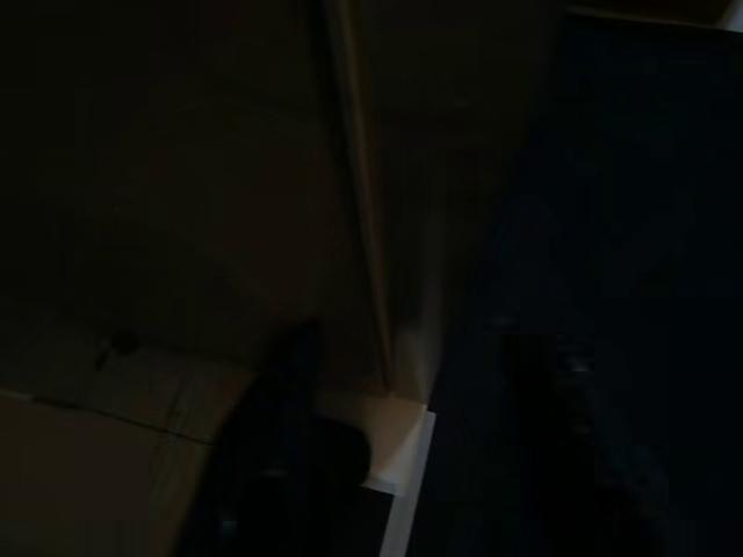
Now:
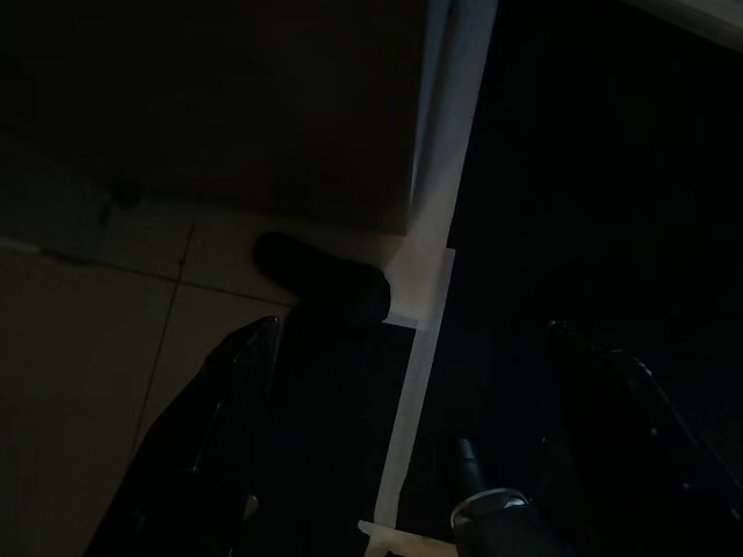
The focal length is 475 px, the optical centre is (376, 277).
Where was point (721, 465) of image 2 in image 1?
on the gripper
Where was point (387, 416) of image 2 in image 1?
out of view
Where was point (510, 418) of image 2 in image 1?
out of view
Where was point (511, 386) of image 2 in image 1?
out of view
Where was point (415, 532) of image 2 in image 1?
out of view
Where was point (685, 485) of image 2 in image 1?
on the gripper
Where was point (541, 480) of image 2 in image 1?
out of view
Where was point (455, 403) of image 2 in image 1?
out of view
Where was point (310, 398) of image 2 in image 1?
out of view
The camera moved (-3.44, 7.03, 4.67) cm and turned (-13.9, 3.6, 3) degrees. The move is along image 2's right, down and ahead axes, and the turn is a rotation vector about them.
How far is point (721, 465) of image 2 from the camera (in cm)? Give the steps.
Same point in image 1: it moves with the camera, so can't triangulate
Depth ≈ 6.5 cm
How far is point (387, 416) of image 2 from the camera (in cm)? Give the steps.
Same point in image 1: out of view, so can't triangulate
Depth ≈ 59.8 cm
